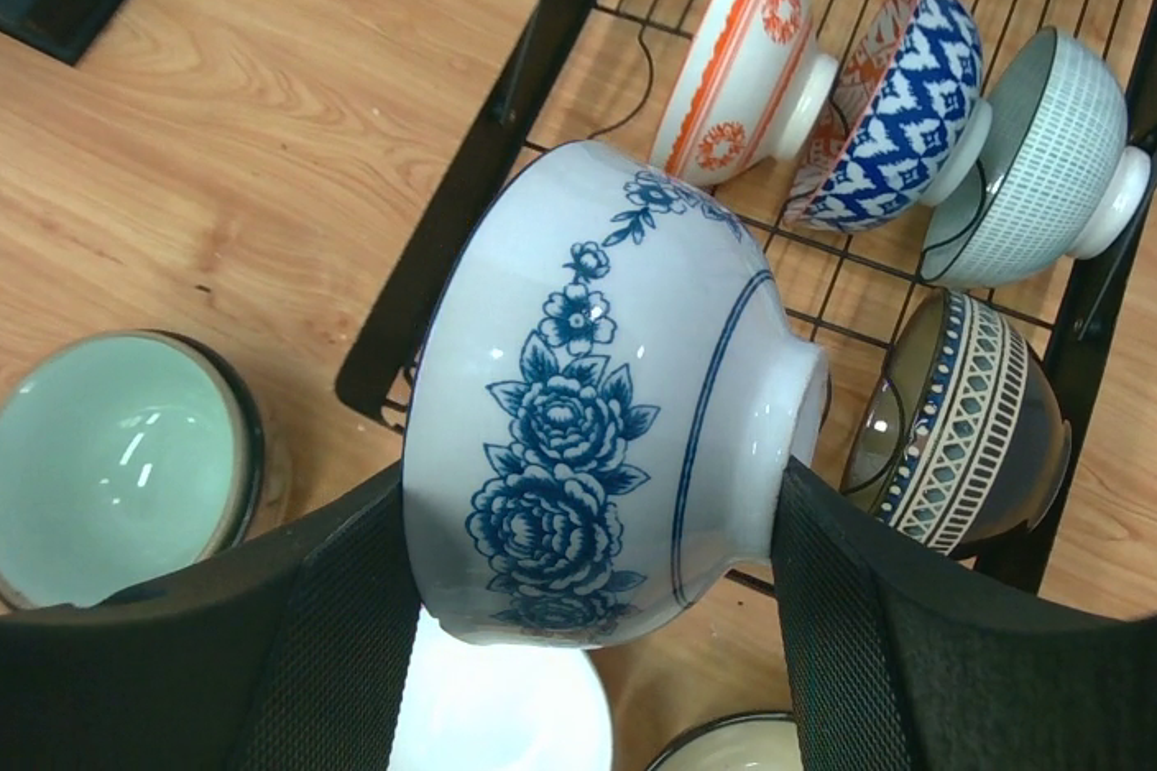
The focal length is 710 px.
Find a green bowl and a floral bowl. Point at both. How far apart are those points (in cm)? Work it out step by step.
Green bowl: pixel (122, 451), depth ≈ 32.8 cm
Floral bowl: pixel (620, 397), depth ≈ 11.2 cm
Difference in the image plane ≈ 23.9 cm
Depth difference = 32.8 - 11.2 = 21.6 cm
Distance = √(difference in the image plane² + depth difference²) = √(23.9² + 21.6²) = 32.2 cm
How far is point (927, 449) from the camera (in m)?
0.229
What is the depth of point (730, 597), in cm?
33.1
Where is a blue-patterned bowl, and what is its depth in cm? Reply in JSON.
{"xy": [891, 125], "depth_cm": 26.3}
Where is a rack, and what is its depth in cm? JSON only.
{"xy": [592, 96], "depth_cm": 39.6}
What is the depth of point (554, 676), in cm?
30.0
